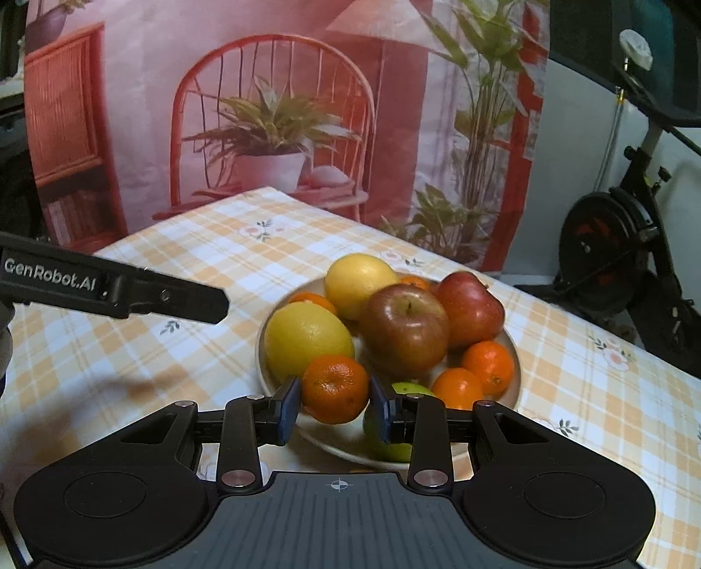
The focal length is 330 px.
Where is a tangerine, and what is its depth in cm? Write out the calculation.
Position in the image: (335, 388)
Edges: (335, 354), (335, 424)
Size in the image = 424 - 354 = 70 px
Physical size ~ 3.0 cm
Depth = focal length * physical size / size in the image = 330 * 3.0 / 70 = 14.1 cm
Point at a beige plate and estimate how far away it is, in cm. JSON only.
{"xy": [511, 350], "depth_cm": 22.5}
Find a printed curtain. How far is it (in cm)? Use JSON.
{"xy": [263, 110], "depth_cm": 52.9}
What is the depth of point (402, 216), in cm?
76.3
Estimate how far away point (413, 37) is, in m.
0.49
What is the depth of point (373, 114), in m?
0.59
